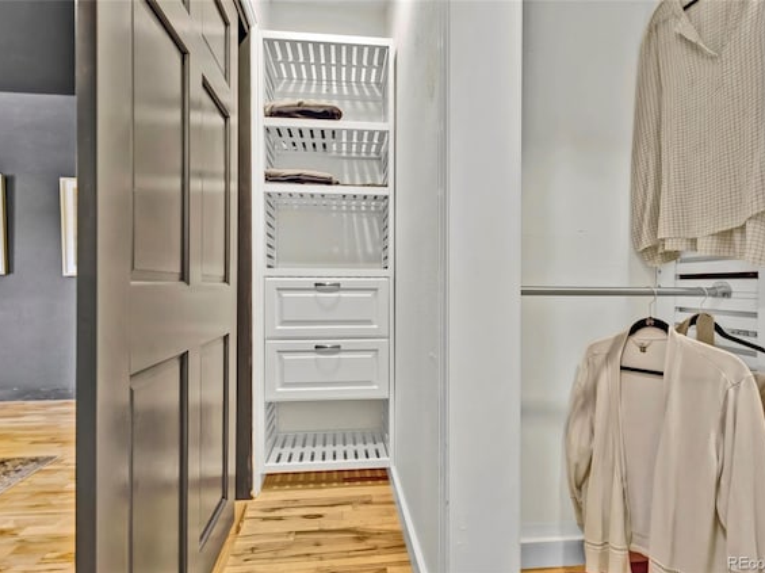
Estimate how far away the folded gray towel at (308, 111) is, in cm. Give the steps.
Endpoints: (264, 108), (342, 112)
Physical size ~ 34.6 cm
Size in the image = sqrt((342 - 264)**2 + (112 - 108)**2) = 78 px
Focal length ~ 400 px
Distance from the camera = focal length * physical size / size in the image = 400 * 34.6 / 78 = 177.4 cm
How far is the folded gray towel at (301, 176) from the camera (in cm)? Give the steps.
Endpoints: (264, 174), (334, 178)
Physical size ~ 31.5 cm
Size in the image = sqrt((334 - 264)**2 + (178 - 174)**2) = 70 px
Distance from the camera = focal length * physical size / size in the image = 400 * 31.5 / 70 = 180.0 cm
